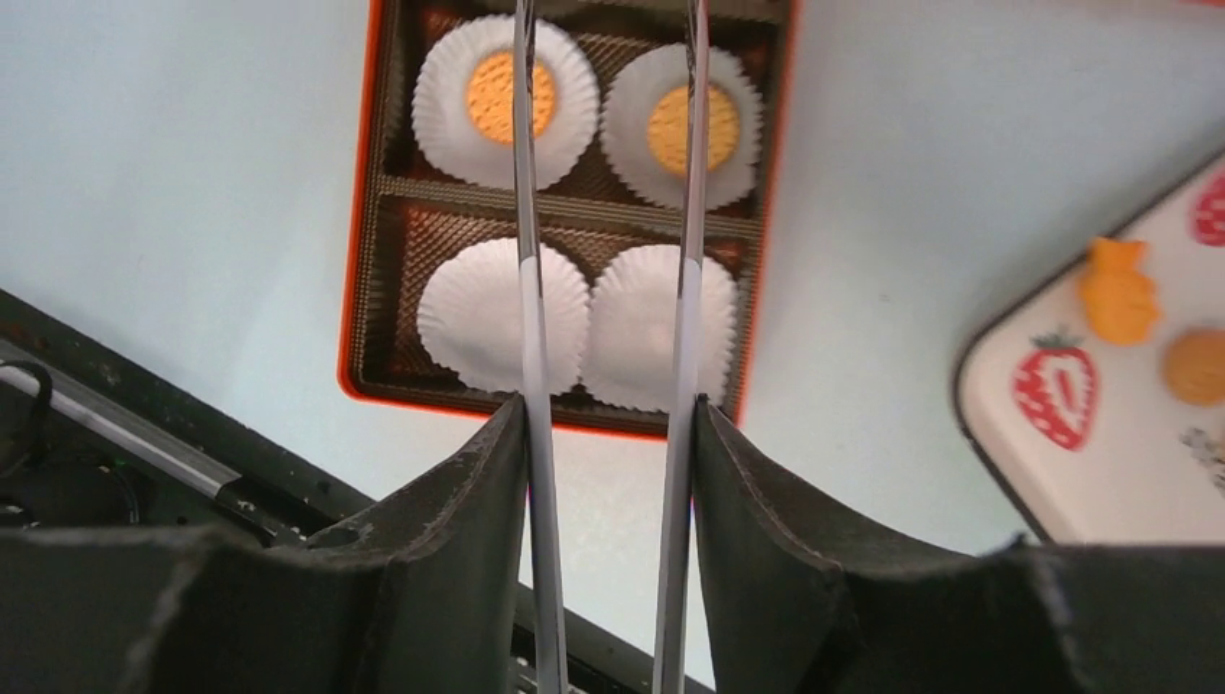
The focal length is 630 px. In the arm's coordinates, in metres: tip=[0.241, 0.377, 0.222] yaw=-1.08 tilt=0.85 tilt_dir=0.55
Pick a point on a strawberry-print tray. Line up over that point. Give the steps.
Strawberry-print tray: at (1104, 454)
Where the gripper would land: (636, 364)
Gap right in the picture ≈ 0.261 m
Gap up in the picture ≈ -0.049 m
Picture right, in the arm's axes = (cos(yaw), sin(yaw)) = (cos(-1.08), sin(-1.08)) = (0.471, -0.882)
Picture up, in the arm's axes = (-sin(yaw), cos(yaw)) = (0.882, 0.471)
Move = gap right × picture right + gap up × picture up = 0.261 × (0.471, -0.882) + (-0.049) × (0.882, 0.471) = (0.080, -0.253) m
Goal = tip + move = (0.241, 0.377) + (0.080, -0.253) = (0.321, 0.124) m
Distance to move = √(0.080² + (-0.253)²) = 0.265 m
Lined up before the move (within 0.02 m)? 0.265 ≥ 0.02, so no
